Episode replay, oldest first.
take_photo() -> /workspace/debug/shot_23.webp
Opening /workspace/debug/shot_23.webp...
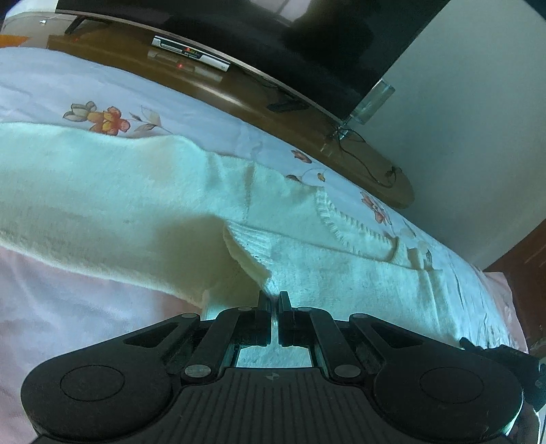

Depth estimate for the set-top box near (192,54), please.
About 23.0 in
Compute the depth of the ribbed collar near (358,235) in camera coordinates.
About 11.8 in
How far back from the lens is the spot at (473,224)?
About 50.2 in
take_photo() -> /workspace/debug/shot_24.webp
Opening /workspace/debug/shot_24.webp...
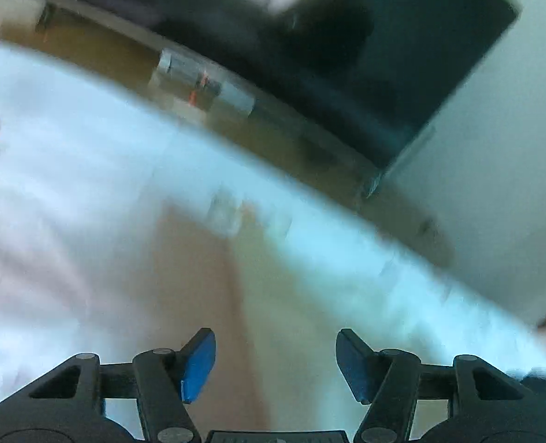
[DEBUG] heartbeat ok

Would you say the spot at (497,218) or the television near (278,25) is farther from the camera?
The spot at (497,218)
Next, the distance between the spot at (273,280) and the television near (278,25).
About 25.6 in
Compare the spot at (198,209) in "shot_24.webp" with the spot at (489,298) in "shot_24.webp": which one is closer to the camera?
The spot at (198,209) in "shot_24.webp"
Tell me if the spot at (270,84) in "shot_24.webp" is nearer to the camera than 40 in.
Yes
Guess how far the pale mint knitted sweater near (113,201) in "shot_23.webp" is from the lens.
About 5.7 in
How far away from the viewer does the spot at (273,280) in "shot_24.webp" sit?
About 10.1 in
